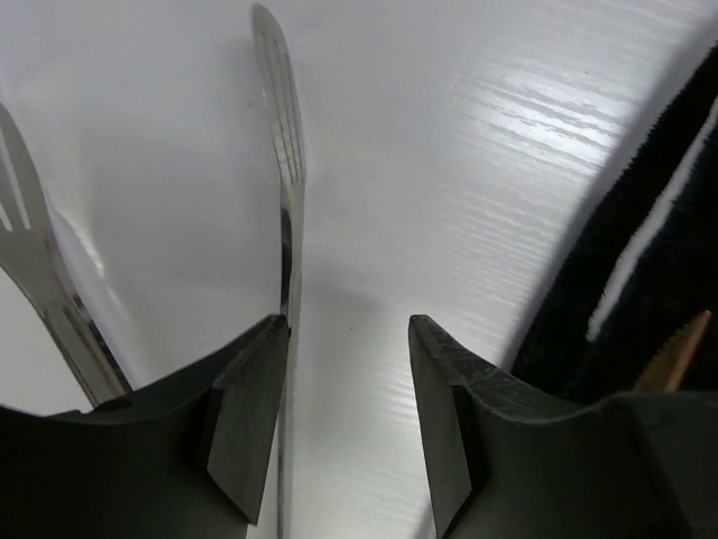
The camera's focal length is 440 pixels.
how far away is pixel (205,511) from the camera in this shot It's about 0.077 metres away.
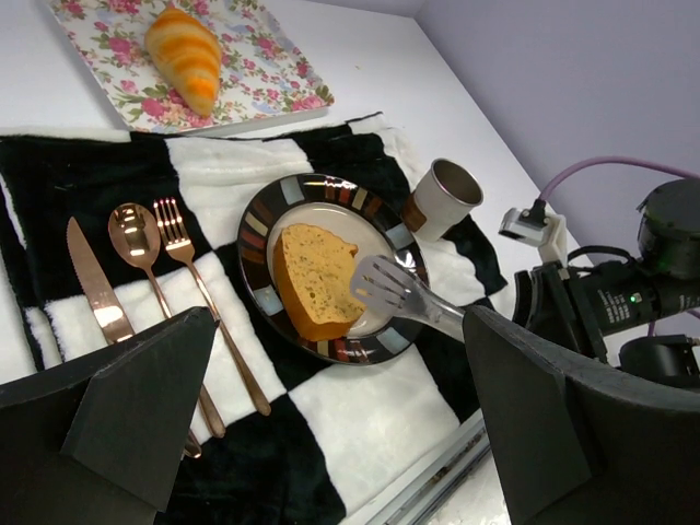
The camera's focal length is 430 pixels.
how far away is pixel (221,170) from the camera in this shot It's about 0.438 metres away.
